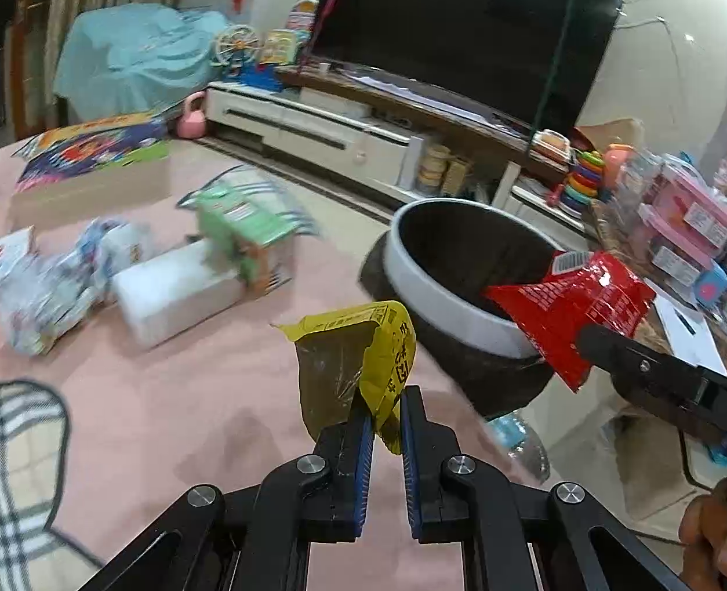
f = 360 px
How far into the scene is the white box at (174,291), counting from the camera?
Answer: About 7.7 inches.
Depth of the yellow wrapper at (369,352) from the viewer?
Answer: About 3.9 inches.
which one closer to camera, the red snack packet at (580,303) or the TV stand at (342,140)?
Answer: The red snack packet.
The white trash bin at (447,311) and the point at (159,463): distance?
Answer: About 8.1 inches.
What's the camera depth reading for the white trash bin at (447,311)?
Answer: About 9.8 inches.
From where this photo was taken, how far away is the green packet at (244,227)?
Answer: About 9.1 inches.
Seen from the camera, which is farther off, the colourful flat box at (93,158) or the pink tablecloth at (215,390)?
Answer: The colourful flat box.
